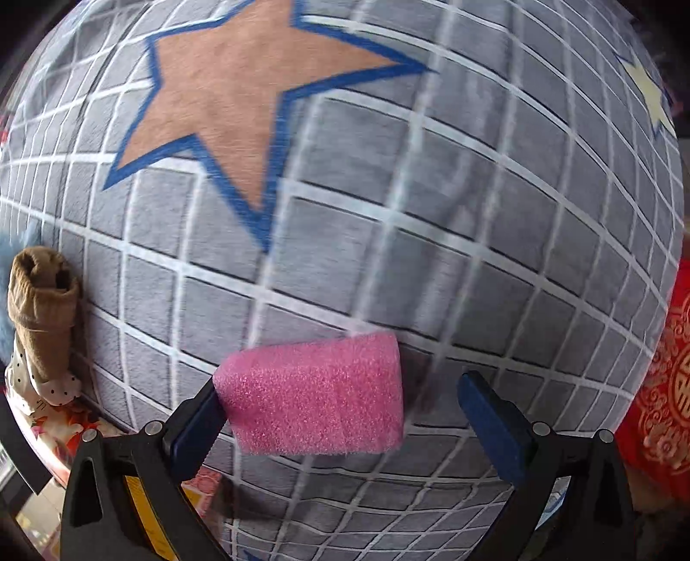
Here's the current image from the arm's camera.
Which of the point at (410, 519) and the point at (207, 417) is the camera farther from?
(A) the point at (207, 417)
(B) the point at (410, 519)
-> B
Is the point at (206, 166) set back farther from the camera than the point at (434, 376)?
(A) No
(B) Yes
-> A
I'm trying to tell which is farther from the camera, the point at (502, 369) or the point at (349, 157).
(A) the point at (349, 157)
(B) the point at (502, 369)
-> B
